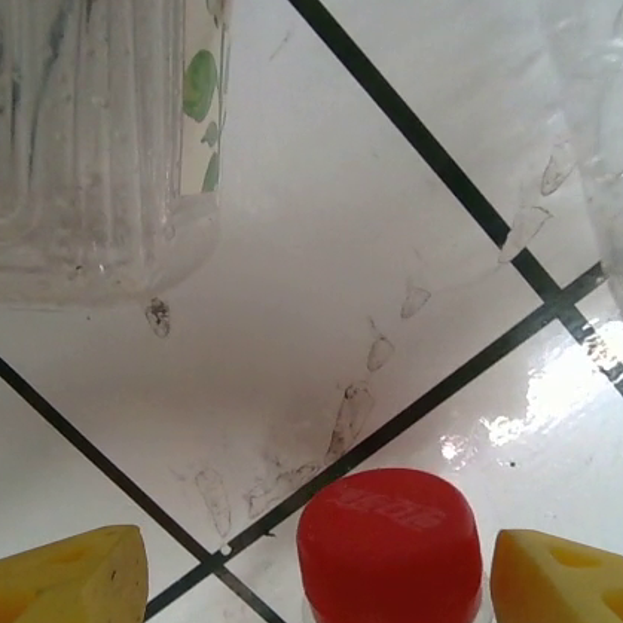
sideways move to the red-capped bottle at column 390, row 555 ... right by 0.4 inches
